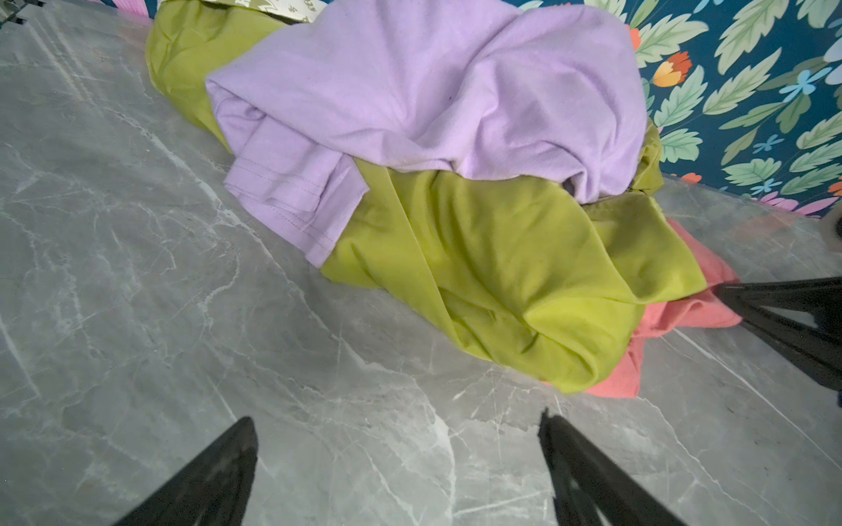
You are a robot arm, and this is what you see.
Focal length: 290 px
Is a 2.8 inches forward movement of the gripper going to overshoot the olive-green cloth at x=533, y=275 with the fingertips?
[A] No [B] Yes
Answer: A
Is the lilac cloth at x=478, y=88 at a distance of at most 10 inches from the gripper's fingertips, in a straight line?
[A] Yes [B] No
Answer: A
To drag the olive-green cloth at x=533, y=275 across to the lilac cloth at x=478, y=88, does it go up or down in the image?
[A] down [B] up
Answer: B
